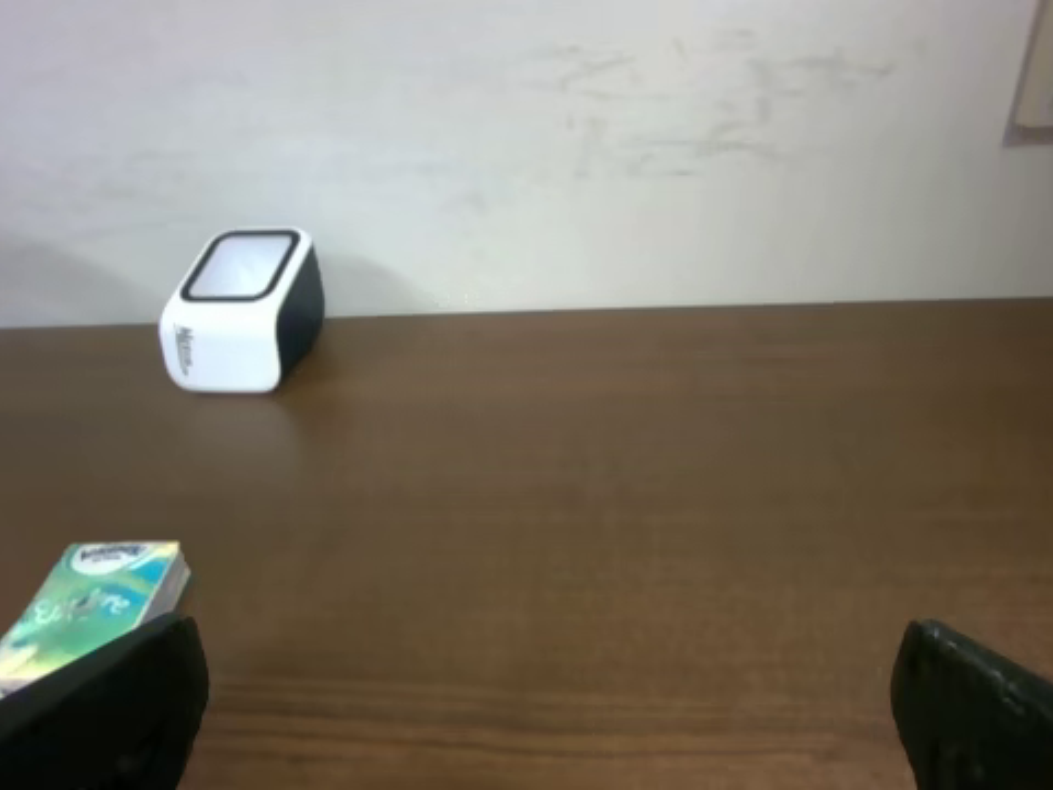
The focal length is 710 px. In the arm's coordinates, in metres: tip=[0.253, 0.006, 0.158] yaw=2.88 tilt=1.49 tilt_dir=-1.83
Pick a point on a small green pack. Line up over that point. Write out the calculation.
Small green pack: pixel (88, 611)
Going straight down, the gripper lands: below the image
Error right in the image ≈ -0.208 m
Error up in the image ≈ 0.153 m
Image right, in the arm's axes = (cos(yaw), sin(yaw)) = (cos(2.88), sin(2.88)) = (-0.966, 0.259)
Image up, in the arm's axes = (-sin(yaw), cos(yaw)) = (-0.259, -0.966)
Move = error right × image right + error up × image up = -0.208 × (-0.966, 0.259) + 0.153 × (-0.259, -0.966) = (0.161, -0.202) m
New position = tip + move = (0.253, 0.006) + (0.161, -0.202) = (0.414, -0.196) m
Length of the move = √(0.161² + (-0.202)²) = 0.258 m
Already lined up (within 0.02 m)? 0.258 ≥ 0.02, so no
